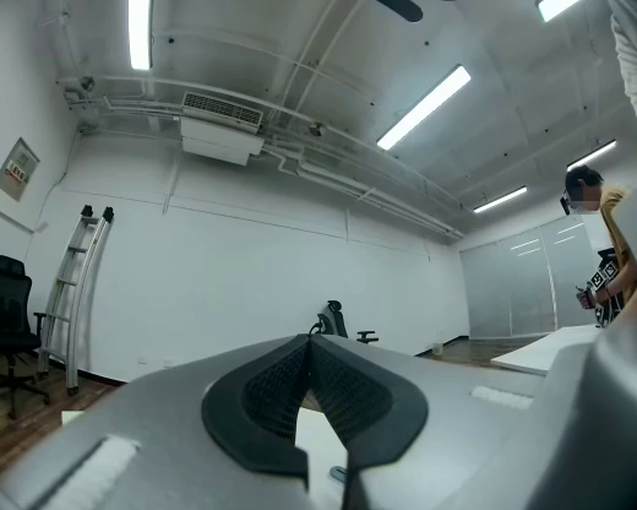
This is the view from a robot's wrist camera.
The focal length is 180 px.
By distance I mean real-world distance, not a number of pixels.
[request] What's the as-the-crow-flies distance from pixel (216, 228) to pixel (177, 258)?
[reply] Looks like 2.57 m.
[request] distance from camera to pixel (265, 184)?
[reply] Around 11.30 m.
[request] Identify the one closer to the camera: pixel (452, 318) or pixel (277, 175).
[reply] Pixel (277, 175), I think.
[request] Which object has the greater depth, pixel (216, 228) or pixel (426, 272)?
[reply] Pixel (426, 272) is the more distant one.
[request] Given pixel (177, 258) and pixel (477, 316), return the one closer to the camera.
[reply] Pixel (177, 258), I think.
